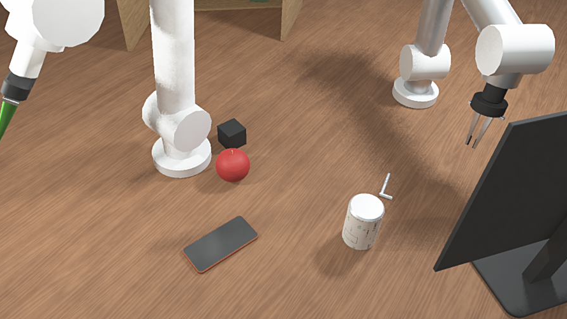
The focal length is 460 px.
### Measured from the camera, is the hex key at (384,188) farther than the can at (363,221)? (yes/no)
yes

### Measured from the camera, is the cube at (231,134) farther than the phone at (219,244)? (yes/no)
yes

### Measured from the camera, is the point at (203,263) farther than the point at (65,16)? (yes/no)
yes

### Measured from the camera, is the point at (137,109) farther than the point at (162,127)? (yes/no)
yes

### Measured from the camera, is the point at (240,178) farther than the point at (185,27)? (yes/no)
yes

